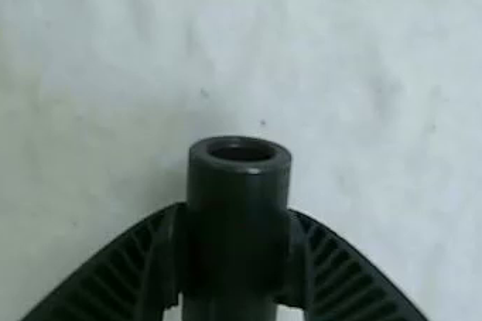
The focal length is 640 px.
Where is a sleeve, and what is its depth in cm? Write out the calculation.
Position in the image: (238, 183)
Endpoints: (187, 241), (289, 241)
Span in pixels = 289 - 187 = 102 px
True span: about 1.9 cm
Distance = focal length * true span / span in pixels = 640 * 1.9 / 102 = 11.9 cm
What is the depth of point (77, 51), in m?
0.131
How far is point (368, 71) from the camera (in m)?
0.132
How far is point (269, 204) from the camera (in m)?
0.113
